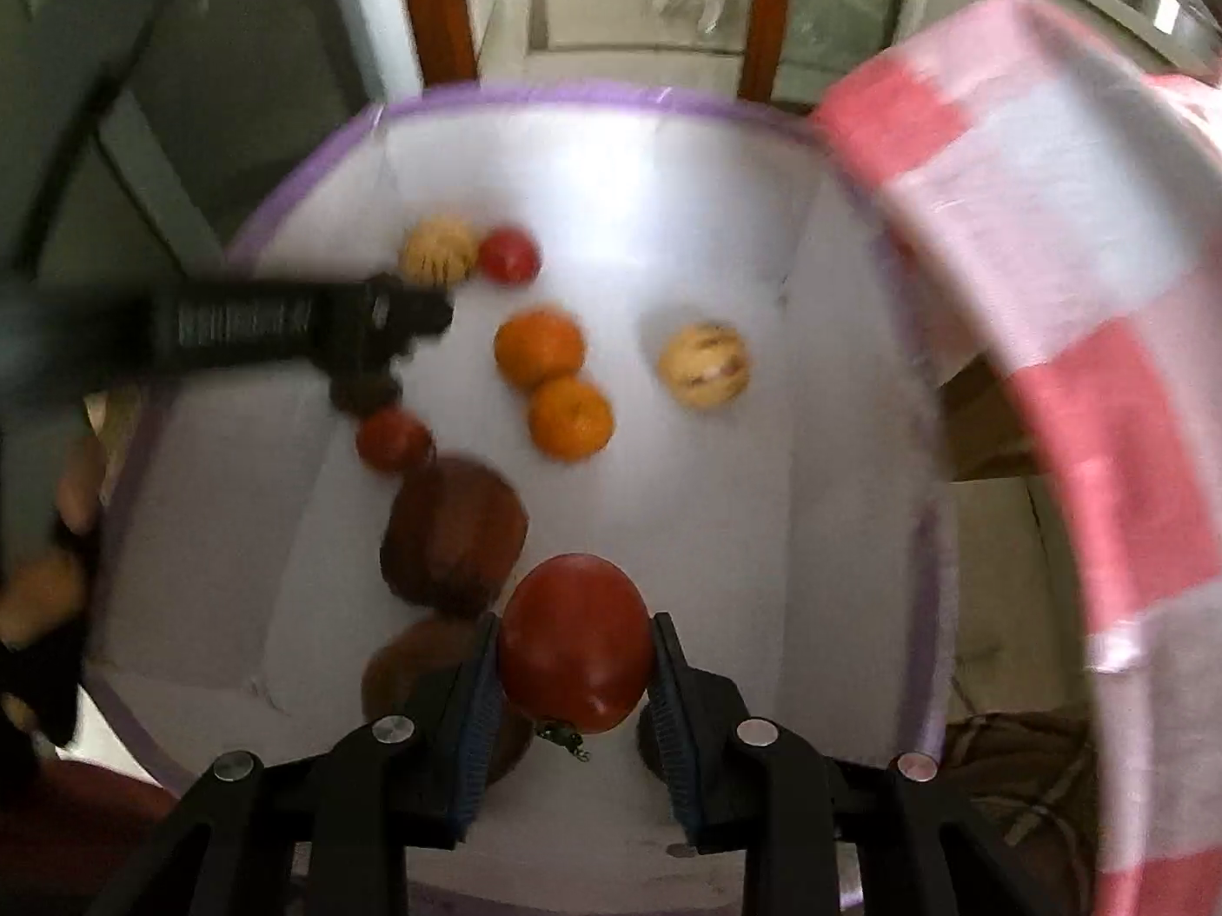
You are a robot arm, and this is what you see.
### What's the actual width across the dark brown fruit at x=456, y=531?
54 millimeters.

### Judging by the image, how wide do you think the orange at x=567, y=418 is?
38 millimeters.

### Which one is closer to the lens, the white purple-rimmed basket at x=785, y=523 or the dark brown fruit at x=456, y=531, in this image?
The dark brown fruit.

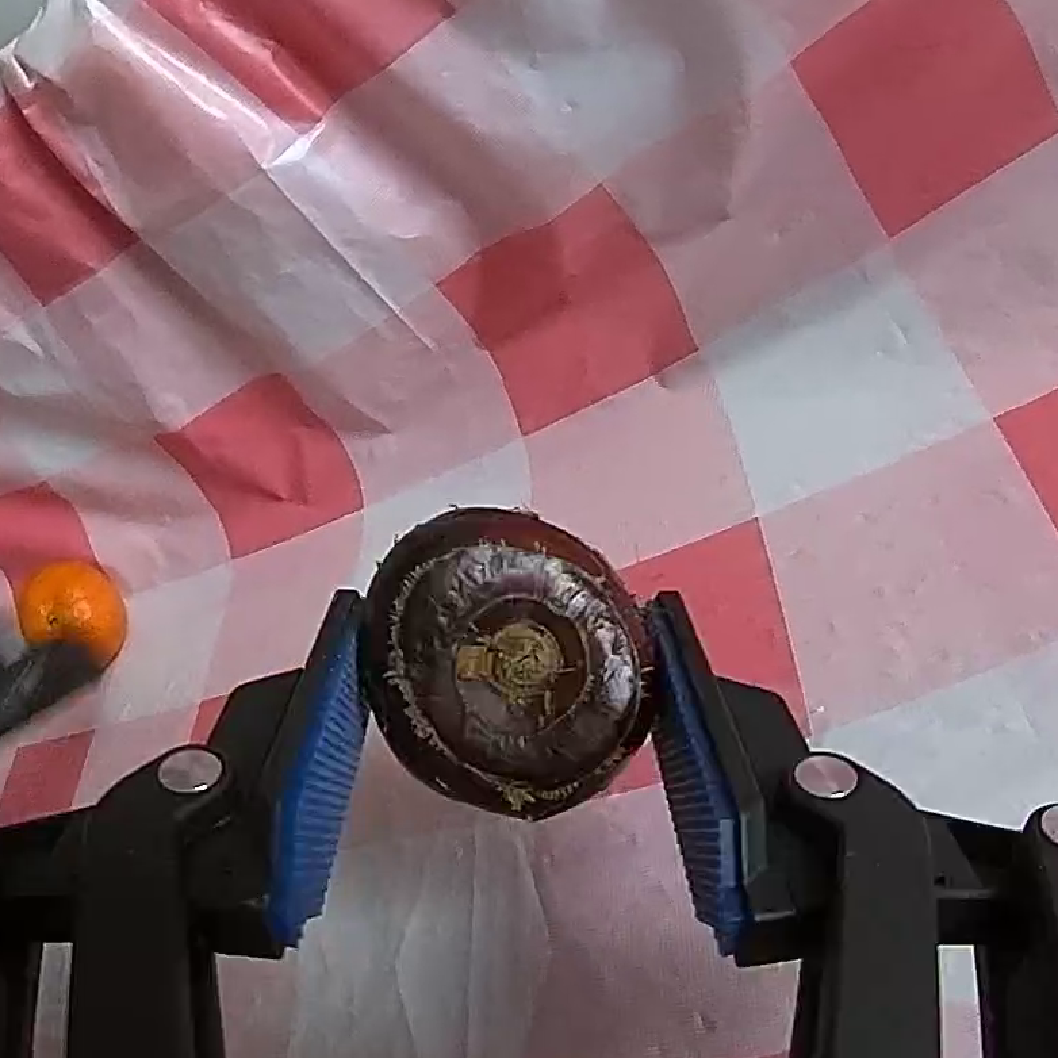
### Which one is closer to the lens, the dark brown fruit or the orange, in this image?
The dark brown fruit.

